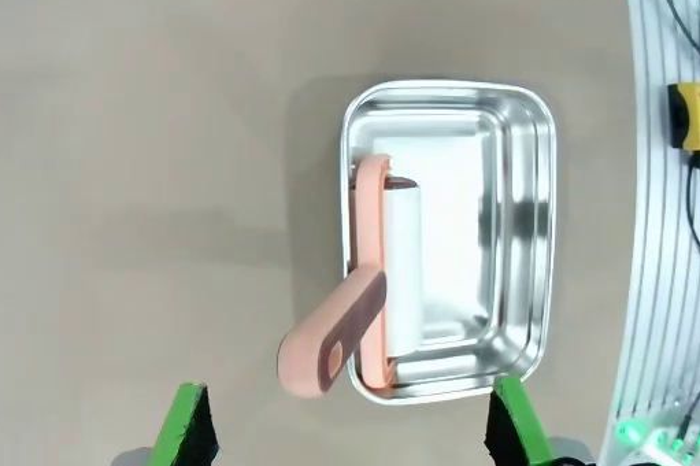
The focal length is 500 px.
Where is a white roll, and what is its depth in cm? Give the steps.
Pixel: (403, 233)
Edge pixels: (401, 178), (404, 354)
Size in pixels = √((404 - 401)² + (354 - 178)²) = 176 px
True size ≈ 10.3 cm
Depth = focal length × true size / size in pixels = 500 × 10.3 / 176 = 29.3 cm
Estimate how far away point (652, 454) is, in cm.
55.0
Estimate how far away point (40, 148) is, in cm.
27.9
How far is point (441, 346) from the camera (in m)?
0.340
